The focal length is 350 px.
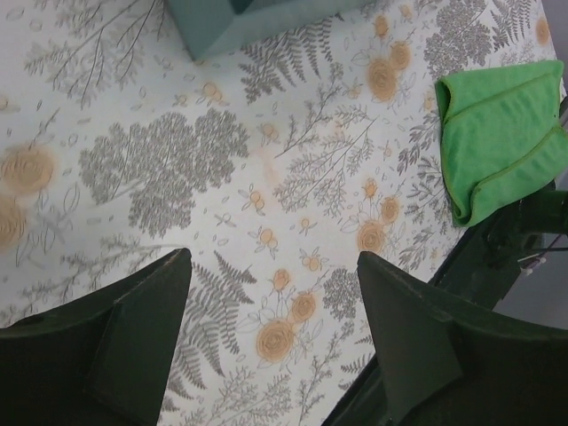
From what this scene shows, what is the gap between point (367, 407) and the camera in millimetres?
389

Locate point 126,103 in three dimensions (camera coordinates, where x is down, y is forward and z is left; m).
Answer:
(-0.081, 0.249, 0.109)

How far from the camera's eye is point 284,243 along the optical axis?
0.322 m

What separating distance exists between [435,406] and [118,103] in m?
0.257

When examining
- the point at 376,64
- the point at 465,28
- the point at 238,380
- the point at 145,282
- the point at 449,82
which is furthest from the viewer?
the point at 465,28

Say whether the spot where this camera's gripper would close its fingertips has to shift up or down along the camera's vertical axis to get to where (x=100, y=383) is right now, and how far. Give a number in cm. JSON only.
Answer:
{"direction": "down", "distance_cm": 1.9}

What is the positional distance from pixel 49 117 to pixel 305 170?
0.206m

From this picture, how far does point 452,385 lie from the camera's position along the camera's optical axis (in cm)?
7.1

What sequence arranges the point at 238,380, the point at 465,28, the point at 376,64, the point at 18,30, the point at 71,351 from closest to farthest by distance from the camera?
1. the point at 71,351
2. the point at 18,30
3. the point at 238,380
4. the point at 376,64
5. the point at 465,28

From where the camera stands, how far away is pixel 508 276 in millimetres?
520

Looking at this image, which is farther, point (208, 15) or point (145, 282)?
point (208, 15)

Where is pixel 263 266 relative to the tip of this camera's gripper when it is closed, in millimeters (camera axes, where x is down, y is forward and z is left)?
(27, 163, 11)

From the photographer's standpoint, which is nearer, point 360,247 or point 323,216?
point 323,216

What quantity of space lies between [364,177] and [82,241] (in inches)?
10.50

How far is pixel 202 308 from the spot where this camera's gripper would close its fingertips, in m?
0.161

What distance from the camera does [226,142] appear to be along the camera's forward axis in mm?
289

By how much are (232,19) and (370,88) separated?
203mm

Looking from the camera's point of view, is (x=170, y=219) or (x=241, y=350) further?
(x=241, y=350)

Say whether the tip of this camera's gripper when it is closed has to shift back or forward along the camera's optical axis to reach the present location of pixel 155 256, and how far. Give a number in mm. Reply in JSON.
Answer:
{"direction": "forward", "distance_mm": 116}

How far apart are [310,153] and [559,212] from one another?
0.372 m

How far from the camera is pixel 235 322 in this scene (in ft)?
0.991

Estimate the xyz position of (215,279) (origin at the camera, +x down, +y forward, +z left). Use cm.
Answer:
(5.2, 29.1, 5.2)

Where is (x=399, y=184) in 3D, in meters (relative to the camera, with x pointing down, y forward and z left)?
(-0.036, 0.394, -0.139)

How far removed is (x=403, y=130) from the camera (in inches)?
15.41

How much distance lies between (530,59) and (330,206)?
435mm

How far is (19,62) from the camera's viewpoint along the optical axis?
21.8 centimetres

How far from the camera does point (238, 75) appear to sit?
29.1 centimetres
